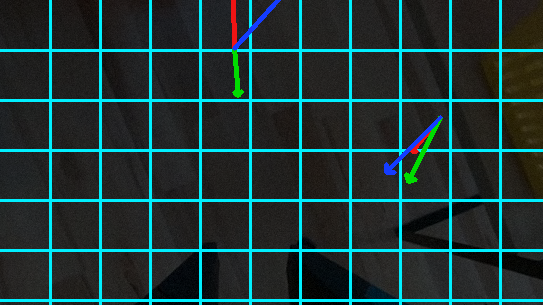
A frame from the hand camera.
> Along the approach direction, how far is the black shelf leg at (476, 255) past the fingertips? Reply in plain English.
Along where the gripper points, the separation between its tips and the black shelf leg at (476, 255) is 10.7 cm.
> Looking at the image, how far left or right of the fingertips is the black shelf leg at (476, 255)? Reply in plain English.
The off-center distance of the black shelf leg at (476, 255) from the gripper centerline is 15.7 cm right.
